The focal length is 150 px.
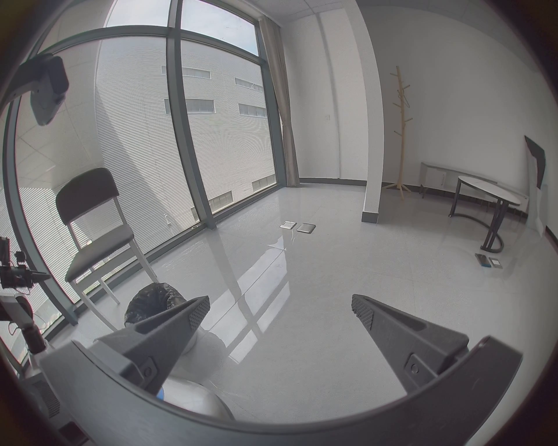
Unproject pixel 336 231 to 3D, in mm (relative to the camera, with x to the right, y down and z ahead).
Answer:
(449, 64, 1119)

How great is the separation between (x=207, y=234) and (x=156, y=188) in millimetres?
611

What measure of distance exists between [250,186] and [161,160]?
115.3cm

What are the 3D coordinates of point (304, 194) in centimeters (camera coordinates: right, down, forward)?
(35.9, -40.1, 203.8)

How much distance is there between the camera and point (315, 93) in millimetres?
1793

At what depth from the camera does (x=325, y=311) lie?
57.4 centimetres

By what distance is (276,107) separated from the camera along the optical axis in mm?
1921

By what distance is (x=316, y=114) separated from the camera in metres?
1.959

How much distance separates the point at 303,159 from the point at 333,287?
2.238 m

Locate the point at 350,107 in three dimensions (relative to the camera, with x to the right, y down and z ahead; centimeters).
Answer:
(102.5, -164.1, 167.6)

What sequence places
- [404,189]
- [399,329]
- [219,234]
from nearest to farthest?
[399,329], [219,234], [404,189]

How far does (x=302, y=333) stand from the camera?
506 millimetres

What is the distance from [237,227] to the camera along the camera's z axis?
54.55 inches

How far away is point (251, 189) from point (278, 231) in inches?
40.98

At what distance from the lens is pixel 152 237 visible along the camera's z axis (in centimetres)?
107.0

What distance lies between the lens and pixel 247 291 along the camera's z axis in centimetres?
72.8

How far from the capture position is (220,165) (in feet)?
5.102

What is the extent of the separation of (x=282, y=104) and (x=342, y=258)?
2227 mm

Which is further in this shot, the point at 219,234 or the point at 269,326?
the point at 219,234

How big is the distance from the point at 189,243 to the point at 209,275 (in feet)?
1.784

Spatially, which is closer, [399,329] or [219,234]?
[399,329]

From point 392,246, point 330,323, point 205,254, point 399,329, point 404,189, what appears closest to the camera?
point 399,329

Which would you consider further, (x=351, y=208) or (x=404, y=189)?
(x=404, y=189)
